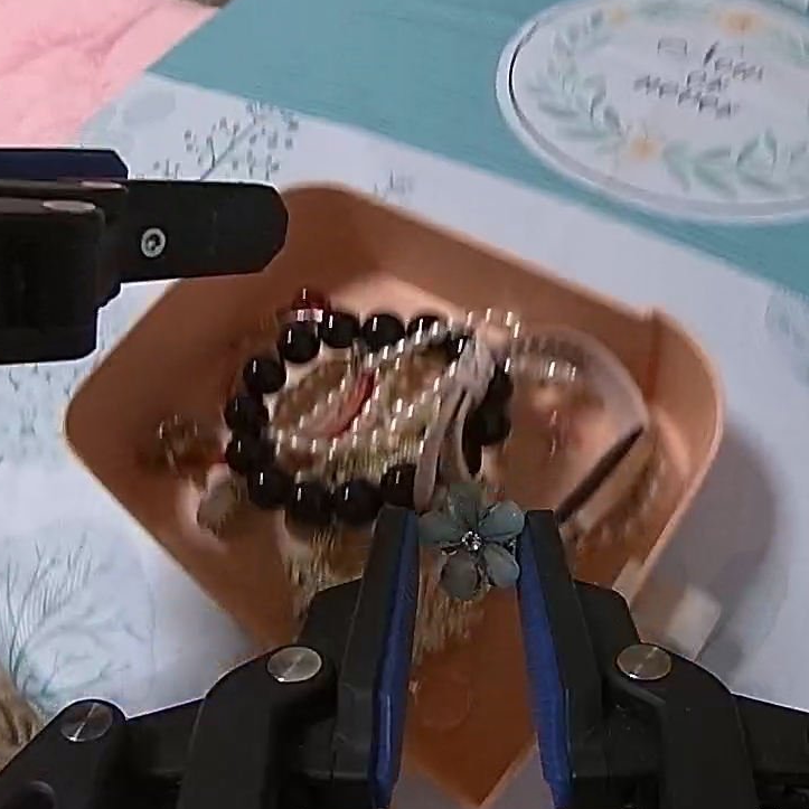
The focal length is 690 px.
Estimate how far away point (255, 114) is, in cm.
35.1
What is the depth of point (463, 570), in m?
0.118
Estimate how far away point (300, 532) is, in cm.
21.7
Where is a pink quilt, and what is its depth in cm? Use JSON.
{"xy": [7, 64], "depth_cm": 76.0}
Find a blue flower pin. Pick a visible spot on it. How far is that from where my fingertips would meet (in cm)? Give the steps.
Where the fingertips would meet: pixel (467, 557), depth: about 12.9 cm
Blue flower pin: pixel (473, 528), depth: about 12.2 cm
Ahead = object depth - fingertip depth = 12.2 - 12.9 = -0.7 cm
Right of the fingertips: about 0.1 cm
Down from the fingertips: about -0.8 cm
Total distance = sqrt(ahead^2 + right^2 + down^2) = sqrt((-0.7)^2 + 0.1^2 + (-0.8)^2) = 1.1 cm
